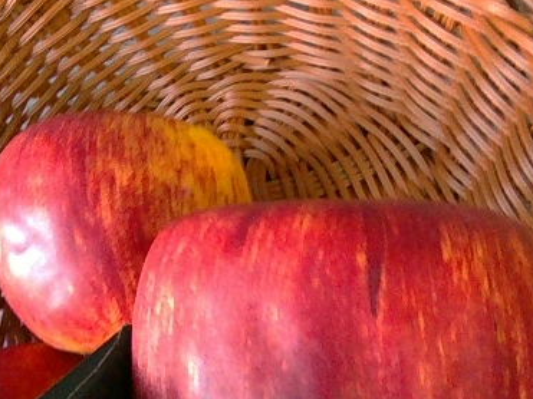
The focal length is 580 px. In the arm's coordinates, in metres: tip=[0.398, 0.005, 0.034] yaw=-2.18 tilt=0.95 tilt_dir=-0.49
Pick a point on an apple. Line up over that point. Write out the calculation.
Apple: pixel (358, 381)
Going straight down, the gripper lands at: (335, 345)
Gap right in the image ≈ 0.005 m
Gap up in the image ≈ -0.010 m
Image right, in the arm's axes = (cos(yaw), sin(yaw)) = (cos(-2.18), sin(-2.18)) = (-0.572, -0.820)
Image up, in the arm's axes = (-sin(yaw), cos(yaw)) = (0.820, -0.572)
Move = gap right * image right + gap up * image up = 0.005 * (-0.572, -0.820) + (-0.010) * (0.820, -0.572) = (-0.011, 0.002) m
New position = tip + move = (0.398, 0.005) + (-0.011, 0.002) = (0.387, 0.007) m
Distance to move = sqrt((-0.011)^2 + 0.002^2) = 0.011 m
Lined up before the move (within 0.02 m)? 0.011 < 0.02, so yes
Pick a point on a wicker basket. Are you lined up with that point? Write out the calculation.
Wicker basket: pixel (367, 50)
Going straight down, the gripper lands at: (335, 345)
Gap right in the image ≈ 0.010 m
Gap up in the image ≈ 0.118 m
Image right, in the arm's axes = (cos(yaw), sin(yaw)) = (cos(-2.18), sin(-2.18)) = (-0.572, -0.820)
Image up, in the arm's axes = (-sin(yaw), cos(yaw)) = (0.820, -0.572)
Move = gap right * image right + gap up * image up = 0.010 * (-0.572, -0.820) + 0.118 * (0.820, -0.572) = (0.091, -0.076) m
New position = tip + move = (0.398, 0.005) + (0.091, -0.076) = (0.489, -0.071) m
Distance to move = sqrt(0.091^2 + (-0.076)^2) = 0.119 m
Lined up (within 0.02 m)? 0.119 >= 0.02, so no
